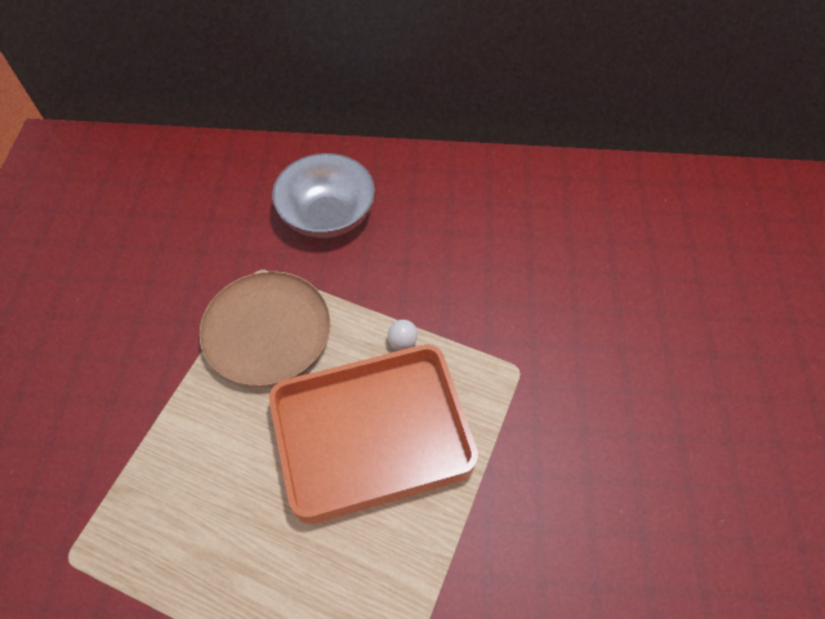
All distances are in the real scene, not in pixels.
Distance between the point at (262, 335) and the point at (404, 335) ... 17.9cm
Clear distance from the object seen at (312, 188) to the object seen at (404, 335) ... 14.4cm
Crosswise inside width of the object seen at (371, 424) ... 14.4cm
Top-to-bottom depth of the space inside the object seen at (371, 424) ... 2.7cm
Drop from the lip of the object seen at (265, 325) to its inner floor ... 1.8cm
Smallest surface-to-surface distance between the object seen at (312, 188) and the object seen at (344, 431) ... 18.3cm
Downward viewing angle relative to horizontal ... 60 deg
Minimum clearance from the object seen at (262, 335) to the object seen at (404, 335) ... 7.0cm
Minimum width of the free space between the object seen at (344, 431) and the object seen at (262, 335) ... 0.6cm
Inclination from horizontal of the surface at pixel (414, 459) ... 0 deg
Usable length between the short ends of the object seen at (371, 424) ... 19.2cm
